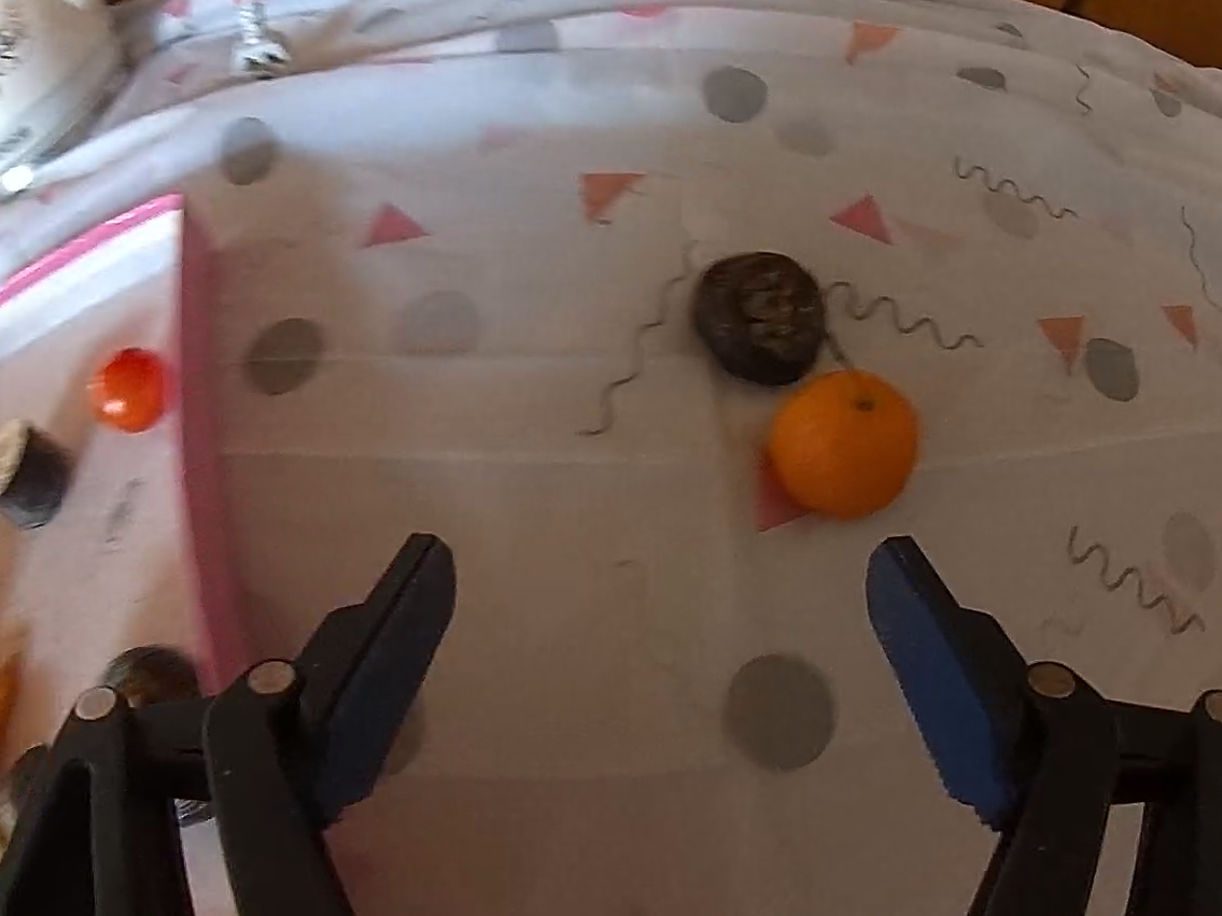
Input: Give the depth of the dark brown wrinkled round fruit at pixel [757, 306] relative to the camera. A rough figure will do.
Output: The camera sees the dark brown wrinkled round fruit at pixel [757, 306] at a depth of 8 inches.
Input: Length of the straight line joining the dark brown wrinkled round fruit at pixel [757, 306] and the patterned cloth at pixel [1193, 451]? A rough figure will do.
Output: A straight line from the dark brown wrinkled round fruit at pixel [757, 306] to the patterned cloth at pixel [1193, 451] would be 8 inches long.
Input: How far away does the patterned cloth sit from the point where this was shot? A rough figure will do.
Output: The distance between the lens and the patterned cloth is 8 inches.
